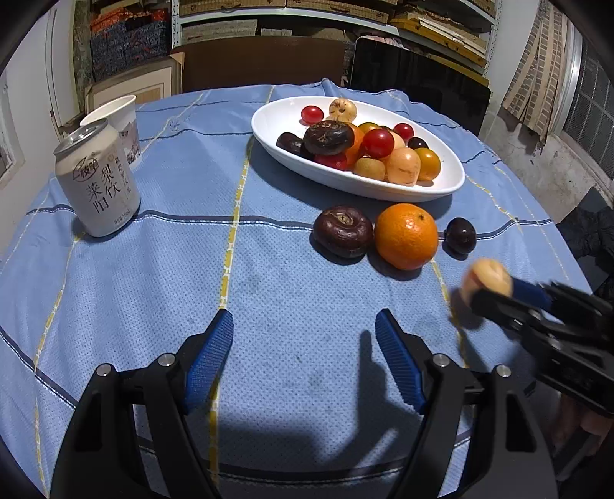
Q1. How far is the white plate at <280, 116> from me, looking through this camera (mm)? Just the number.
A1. 268

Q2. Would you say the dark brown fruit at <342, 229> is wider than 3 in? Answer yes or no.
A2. No

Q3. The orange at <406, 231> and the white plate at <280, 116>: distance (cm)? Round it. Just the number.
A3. 23

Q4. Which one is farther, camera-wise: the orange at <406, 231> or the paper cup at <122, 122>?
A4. paper cup

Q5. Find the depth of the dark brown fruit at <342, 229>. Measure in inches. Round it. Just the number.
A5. 6

